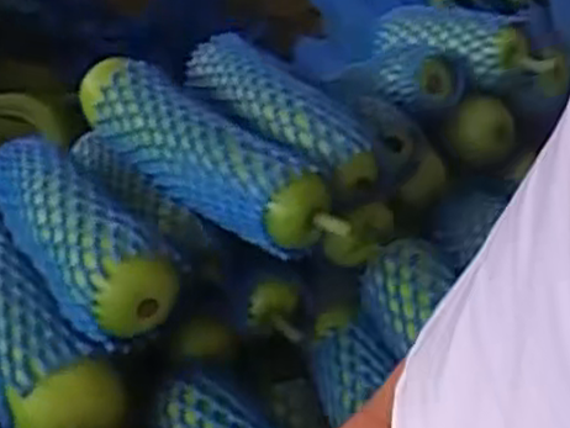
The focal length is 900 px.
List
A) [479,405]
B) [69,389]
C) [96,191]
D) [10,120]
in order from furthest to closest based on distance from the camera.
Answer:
1. [10,120]
2. [96,191]
3. [69,389]
4. [479,405]

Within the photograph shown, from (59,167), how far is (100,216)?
3.40 inches

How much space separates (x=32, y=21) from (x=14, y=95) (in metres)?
0.272

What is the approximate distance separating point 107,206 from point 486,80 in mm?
348

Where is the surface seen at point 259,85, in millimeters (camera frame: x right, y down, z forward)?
(-19, -100, 712)

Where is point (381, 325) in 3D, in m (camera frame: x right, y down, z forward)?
(0.069, 0.079, 0.640)

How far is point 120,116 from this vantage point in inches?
28.06

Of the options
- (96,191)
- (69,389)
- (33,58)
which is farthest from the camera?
(33,58)

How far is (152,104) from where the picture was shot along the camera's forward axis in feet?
2.273

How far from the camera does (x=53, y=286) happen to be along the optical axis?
2.046ft

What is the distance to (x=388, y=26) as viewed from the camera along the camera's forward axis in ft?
2.881

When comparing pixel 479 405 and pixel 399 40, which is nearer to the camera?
pixel 479 405

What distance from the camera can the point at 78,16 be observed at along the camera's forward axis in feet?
5.175

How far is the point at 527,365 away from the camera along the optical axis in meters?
0.227

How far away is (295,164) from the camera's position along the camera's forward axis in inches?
23.95

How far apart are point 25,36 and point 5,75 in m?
0.082

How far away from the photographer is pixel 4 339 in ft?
2.004

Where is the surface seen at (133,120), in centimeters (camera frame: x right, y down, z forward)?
(-11.5, -7.2, 70.4)

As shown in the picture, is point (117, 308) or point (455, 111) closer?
point (117, 308)

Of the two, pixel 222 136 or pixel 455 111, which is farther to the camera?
pixel 455 111

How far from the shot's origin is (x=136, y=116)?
0.700 meters

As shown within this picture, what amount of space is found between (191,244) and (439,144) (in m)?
0.266

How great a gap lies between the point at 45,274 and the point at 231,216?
138 mm
